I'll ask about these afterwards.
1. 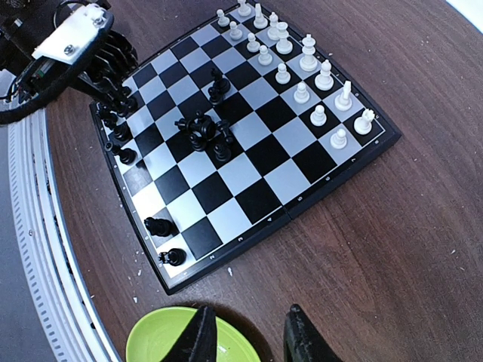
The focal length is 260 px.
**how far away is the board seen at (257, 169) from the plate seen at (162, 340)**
204 mm

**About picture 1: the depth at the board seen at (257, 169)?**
240 mm

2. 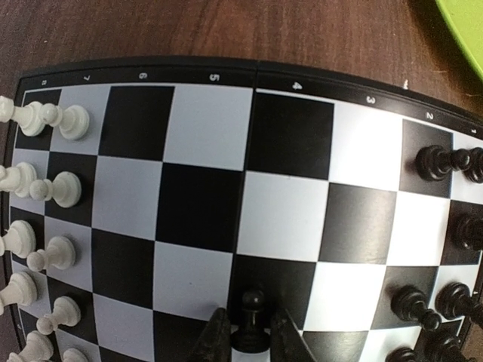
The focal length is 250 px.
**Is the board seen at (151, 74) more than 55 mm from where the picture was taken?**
yep

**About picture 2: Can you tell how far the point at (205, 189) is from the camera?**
95 mm

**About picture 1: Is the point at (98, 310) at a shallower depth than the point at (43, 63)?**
nope

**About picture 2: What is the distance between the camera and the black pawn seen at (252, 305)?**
88 mm

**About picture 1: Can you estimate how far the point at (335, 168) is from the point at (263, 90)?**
110 mm

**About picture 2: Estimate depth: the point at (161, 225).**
95 mm

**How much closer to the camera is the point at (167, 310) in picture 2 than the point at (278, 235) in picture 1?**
142 mm

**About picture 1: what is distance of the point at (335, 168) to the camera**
227 mm

